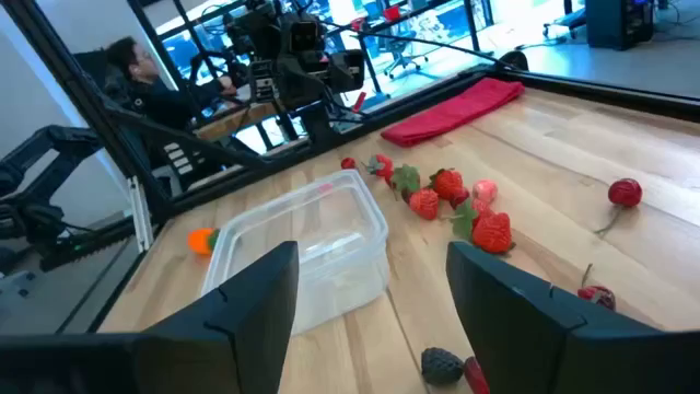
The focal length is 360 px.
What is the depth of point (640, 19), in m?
2.86
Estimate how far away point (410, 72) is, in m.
4.16
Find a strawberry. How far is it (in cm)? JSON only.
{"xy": [492, 236], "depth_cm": 30.1}
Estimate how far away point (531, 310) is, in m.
0.07
